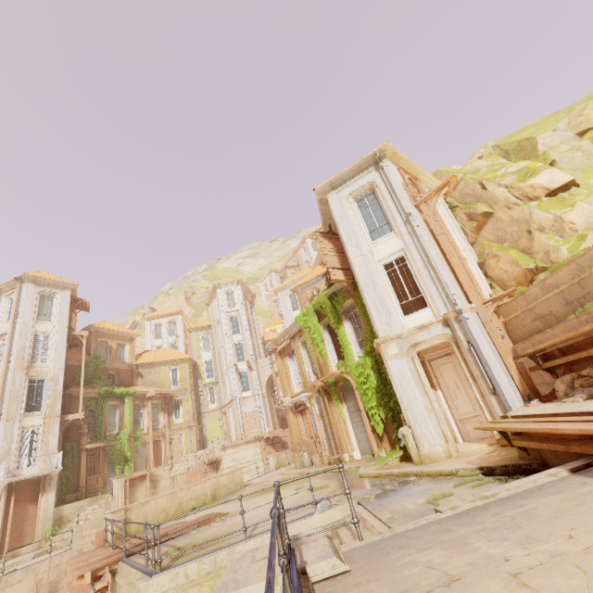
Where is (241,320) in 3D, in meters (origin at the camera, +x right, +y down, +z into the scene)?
(-7.54, 3.23, 40.56)

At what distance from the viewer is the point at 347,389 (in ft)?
55.3

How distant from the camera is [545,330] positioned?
959 cm

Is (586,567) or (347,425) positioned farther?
(347,425)

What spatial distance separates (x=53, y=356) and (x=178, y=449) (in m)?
16.9

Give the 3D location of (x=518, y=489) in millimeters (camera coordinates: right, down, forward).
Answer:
(3432, 2988, 4586)

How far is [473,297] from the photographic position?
11.0 m

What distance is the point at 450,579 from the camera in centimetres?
285

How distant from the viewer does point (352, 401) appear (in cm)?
1666

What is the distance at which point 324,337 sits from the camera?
18812 mm

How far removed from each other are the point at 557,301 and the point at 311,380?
14.1 m

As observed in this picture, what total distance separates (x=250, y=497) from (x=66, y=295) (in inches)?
1016

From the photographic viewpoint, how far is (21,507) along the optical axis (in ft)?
66.3

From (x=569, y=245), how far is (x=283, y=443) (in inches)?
1294

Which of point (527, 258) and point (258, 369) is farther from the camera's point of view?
point (258, 369)

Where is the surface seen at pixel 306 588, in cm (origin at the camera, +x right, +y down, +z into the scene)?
(10, 311, 316)

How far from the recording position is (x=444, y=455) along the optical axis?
9.86m

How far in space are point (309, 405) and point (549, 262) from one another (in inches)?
591

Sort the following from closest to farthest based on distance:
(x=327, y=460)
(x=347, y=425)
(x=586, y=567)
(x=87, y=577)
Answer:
1. (x=586, y=567)
2. (x=87, y=577)
3. (x=347, y=425)
4. (x=327, y=460)

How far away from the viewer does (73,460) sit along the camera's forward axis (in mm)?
25125

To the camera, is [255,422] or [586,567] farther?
[255,422]

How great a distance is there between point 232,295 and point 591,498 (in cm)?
4104

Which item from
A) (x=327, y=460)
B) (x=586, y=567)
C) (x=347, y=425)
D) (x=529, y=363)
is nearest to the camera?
(x=586, y=567)
